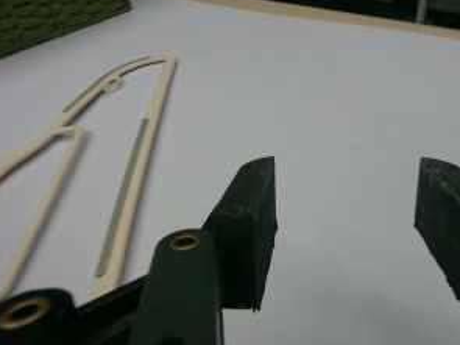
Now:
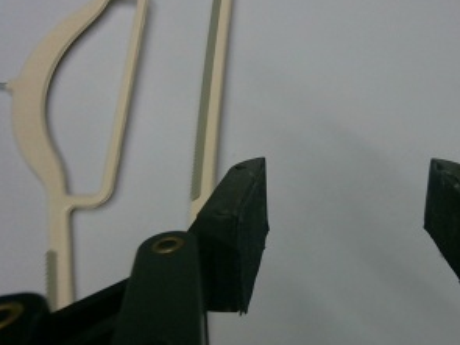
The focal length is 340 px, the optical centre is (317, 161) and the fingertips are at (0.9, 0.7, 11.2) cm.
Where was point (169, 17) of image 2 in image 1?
[102, 141]
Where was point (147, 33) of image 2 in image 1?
[80, 154]
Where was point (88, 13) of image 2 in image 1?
[28, 148]
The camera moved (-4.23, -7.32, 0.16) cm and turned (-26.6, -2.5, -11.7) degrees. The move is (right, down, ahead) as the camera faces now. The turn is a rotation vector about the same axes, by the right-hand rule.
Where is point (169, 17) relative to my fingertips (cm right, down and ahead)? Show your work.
In image 1: (102, 141)
Lens distortion: small
With the camera's turn undone = (102, 141) rotated by (26.6, 2.5, 11.7) degrees = (113, -83)
Shift in y = -83 - 17 = -100 px
Pixels from centre = -83 - 161 = -244 px
Depth = (focal length × move down - pixels from centre × move ahead) / shift = (340 × (-7.32) - (-244) × 0.16) / (-100) = (-2488.8 - (-39.04)) / (-100) = -2449.76 / (-100) = 24.5 cm
Right of the camera ≈ -10.8 cm
Down from the camera ≈ -10.5 cm
From the fingertips = (right, down, depth) - fingertips = (-10.8, -10.5, 24.5) - (0.9, 0.7, 11.2) = (-11.7, -11.2, 13.3) cm
Between the fingers? no
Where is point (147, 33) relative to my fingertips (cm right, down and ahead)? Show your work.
In image 1: (80, 154)
Lens distortion: small
With the camera's turn undone = (80, 154) rotated by (26.6, 2.5, 11.7) degrees = (89, -71)
Shift in y = -71 - 33 = -104 px
Pixels from centre = -71 - 161 = -232 px
Depth = (focal length × move down - pixels from centre × move ahead) / shift = (340 × (-7.32) - (-232) × 0.16) / (-104) = (-2488.8 - (-37.12)) / (-104) = -2451.68 / (-104) = 23.6 cm
Right of the camera ≈ -11.9 cm
Down from the camera ≈ -9.0 cm
From the fingertips = (right, down, depth) - fingertips = (-11.9, -9.0, 23.6) - (0.9, 0.7, 11.2) = (-12.8, -9.7, 12.4) cm
Between the fingers? no
